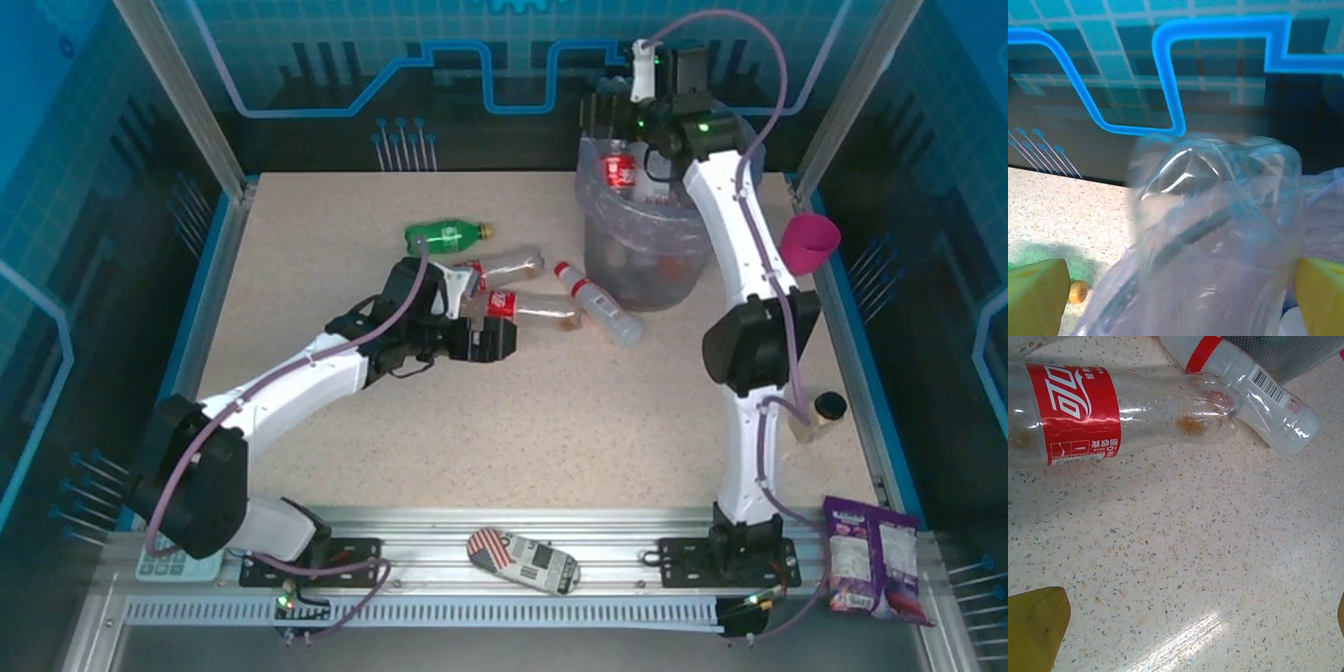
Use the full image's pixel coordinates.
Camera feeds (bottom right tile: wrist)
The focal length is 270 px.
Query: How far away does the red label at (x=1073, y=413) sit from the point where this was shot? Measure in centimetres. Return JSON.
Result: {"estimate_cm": 15.7}
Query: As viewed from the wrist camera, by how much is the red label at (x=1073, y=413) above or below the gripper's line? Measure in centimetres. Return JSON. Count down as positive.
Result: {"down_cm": -4.8}
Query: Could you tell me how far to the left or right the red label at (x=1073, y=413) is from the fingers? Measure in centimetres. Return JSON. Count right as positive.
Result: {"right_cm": -7.6}
